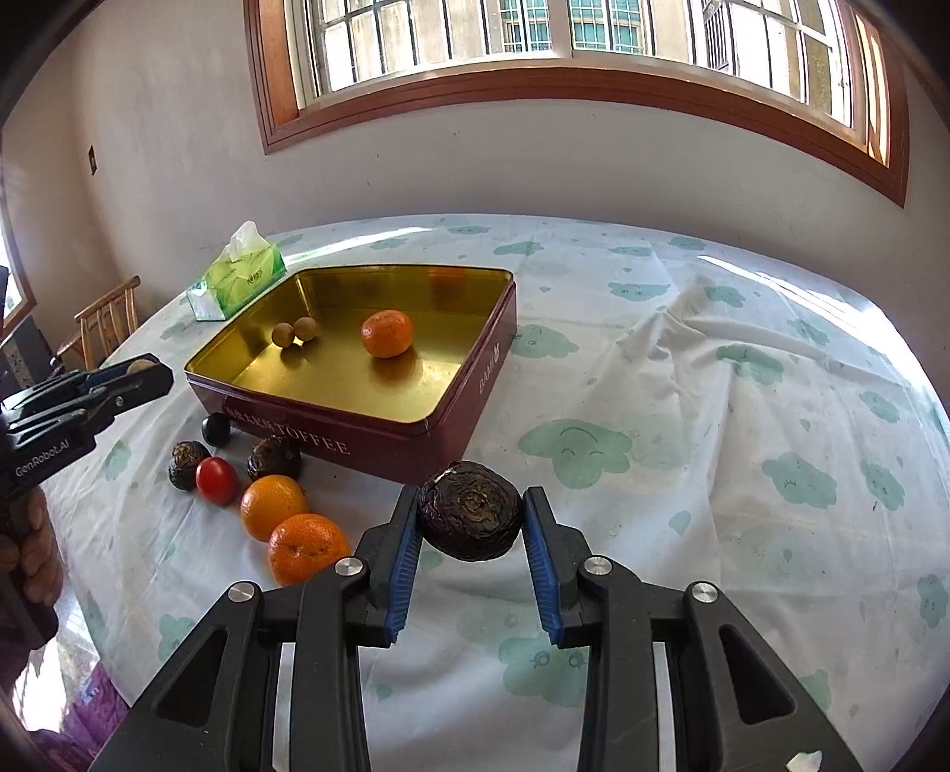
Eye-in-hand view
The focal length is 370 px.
(1) Left or right: which way does the orange located at x=304, y=545 travel to reach the wrinkled dark fruit located at x=469, y=510 in this shot? Answer in JSON.
Solution: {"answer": "right"}
(2) If you use the tray located at x=255, y=379 as a reference, is the wrinkled dark fruit located at x=469, y=510 on the left or the right in the photo? Answer in JSON.
Solution: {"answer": "right"}
(3) To get the tray located at x=255, y=379 over to the wrinkled dark fruit located at x=469, y=510, would it have to move closer to the camera or farther from the camera? Answer in JSON.
Solution: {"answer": "closer"}
(4) I'm curious, is the wrinkled dark fruit located at x=469, y=510 wider than 0.014 m? Answer in JSON.
Solution: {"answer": true}
